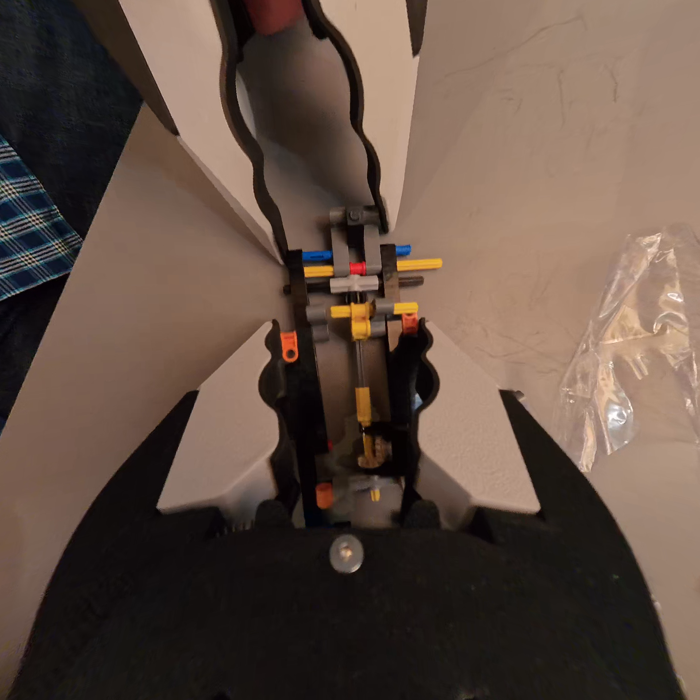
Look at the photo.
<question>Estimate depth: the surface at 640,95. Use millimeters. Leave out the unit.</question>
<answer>151</answer>
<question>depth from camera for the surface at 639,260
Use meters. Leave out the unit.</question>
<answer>0.149</answer>
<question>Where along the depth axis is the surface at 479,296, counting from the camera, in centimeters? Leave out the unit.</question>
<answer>15.3</answer>
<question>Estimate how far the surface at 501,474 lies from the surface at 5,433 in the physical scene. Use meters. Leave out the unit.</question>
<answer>0.242</answer>
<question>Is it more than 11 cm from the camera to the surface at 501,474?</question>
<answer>no</answer>
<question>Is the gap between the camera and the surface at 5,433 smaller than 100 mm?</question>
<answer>no</answer>
